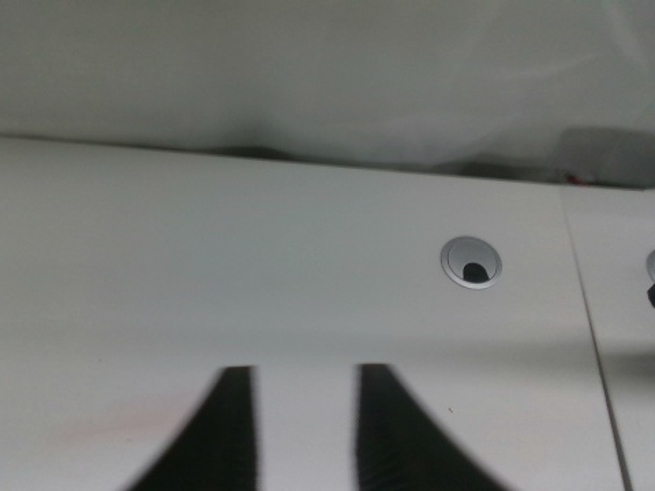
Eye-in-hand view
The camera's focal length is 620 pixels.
What's the distance between the surface at (347, 321) and the round metal grommet at (471, 262)? Reply in plain English. Straight-line distance, the surface at (347, 321) to the round metal grommet at (471, 262): 14.0 cm.
What distance is the round metal grommet at (471, 262) from the camera at? Reply in plain English. Seen from the camera, the round metal grommet at (471, 262) lies at a depth of 59.6 cm.
Estimate the distance from the camera to the surface at (113, 63). Reply in plain English. The z-distance from the camera to the surface at (113, 63) is 53.2 cm.
Distance from camera: which is greater, the surface at (397, 467) or the surface at (347, 321)? Reply in plain English. Of the two, the surface at (397, 467) and the surface at (347, 321), the farther is the surface at (347, 321).
Depth reading at the surface at (516, 411)? Reply in plain English. The z-distance from the camera to the surface at (516, 411) is 52.1 cm.
Give me the depth of the surface at (333, 195). Reply in plain English. In this image, the depth of the surface at (333, 195) is roughly 61.2 cm.
Using depth, how far is the surface at (397, 467) from the surface at (403, 127)? Reply in plain English. A straight line from the surface at (397, 467) to the surface at (403, 127) would be 58.1 cm long.
